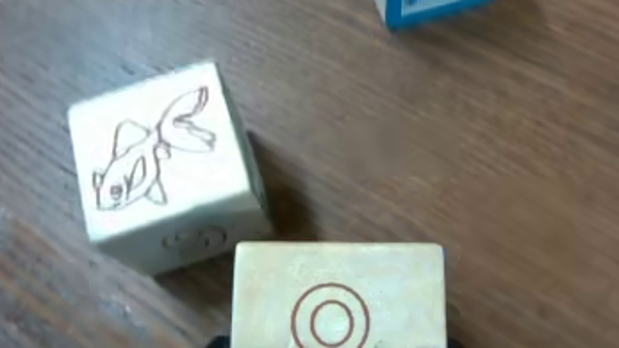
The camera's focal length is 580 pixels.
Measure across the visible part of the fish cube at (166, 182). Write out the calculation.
Actual size ≈ 3.9 cm
Endpoints: (133, 83), (193, 262)
Size in pixels = √((193 - 133)² + (262 - 83)²) = 189 px
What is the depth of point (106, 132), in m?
0.109
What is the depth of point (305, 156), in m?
0.137
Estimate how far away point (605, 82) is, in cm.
14.0
